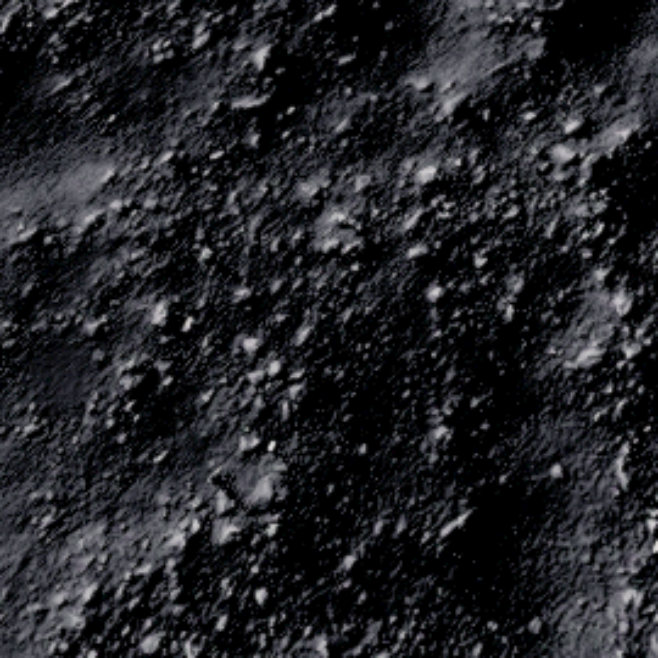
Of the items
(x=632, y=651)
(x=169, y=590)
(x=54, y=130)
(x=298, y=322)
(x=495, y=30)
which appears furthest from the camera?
(x=54, y=130)

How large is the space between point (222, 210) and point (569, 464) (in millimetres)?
1788

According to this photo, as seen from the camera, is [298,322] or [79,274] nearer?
[298,322]

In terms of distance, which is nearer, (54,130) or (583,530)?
(583,530)

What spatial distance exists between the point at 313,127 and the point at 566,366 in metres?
1.55

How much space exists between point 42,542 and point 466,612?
158 centimetres

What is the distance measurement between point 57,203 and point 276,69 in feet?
3.77

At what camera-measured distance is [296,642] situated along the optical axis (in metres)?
2.81

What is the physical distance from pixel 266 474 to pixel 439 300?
91cm

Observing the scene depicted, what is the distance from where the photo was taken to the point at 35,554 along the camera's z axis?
3166 mm

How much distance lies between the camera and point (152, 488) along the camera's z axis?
3.12 meters

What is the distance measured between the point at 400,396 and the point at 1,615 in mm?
1597

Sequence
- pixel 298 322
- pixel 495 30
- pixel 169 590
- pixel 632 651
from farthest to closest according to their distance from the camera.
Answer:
pixel 495 30, pixel 298 322, pixel 169 590, pixel 632 651

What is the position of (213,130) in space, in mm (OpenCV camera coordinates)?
(-508, -921, 3611)

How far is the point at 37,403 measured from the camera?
3372 millimetres

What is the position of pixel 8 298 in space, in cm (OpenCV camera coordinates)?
(-132, -16, 358)

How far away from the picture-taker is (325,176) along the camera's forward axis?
3.38 m

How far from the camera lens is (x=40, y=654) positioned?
9.97 ft

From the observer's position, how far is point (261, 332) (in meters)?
3.22

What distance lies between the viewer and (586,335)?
9.38 ft

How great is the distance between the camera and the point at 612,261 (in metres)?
2.92

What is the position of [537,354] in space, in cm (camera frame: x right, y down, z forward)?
(80, 9, 289)

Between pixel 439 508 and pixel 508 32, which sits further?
pixel 508 32
